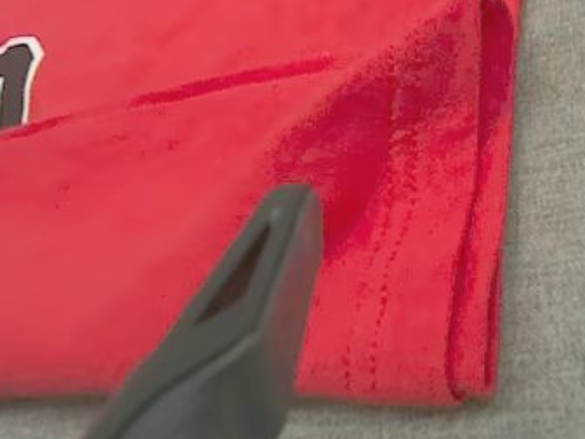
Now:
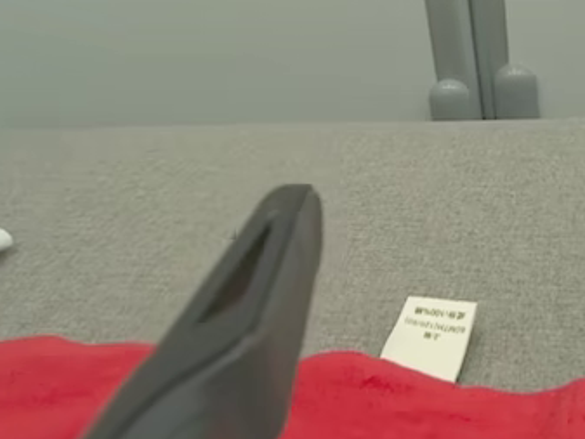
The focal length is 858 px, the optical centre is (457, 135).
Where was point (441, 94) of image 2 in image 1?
out of view
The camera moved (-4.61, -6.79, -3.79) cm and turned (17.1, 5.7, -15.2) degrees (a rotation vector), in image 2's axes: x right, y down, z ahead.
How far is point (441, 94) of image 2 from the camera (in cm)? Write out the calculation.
In image 1: out of view, so can't triangulate
Depth by eye ≈ 74.6 cm
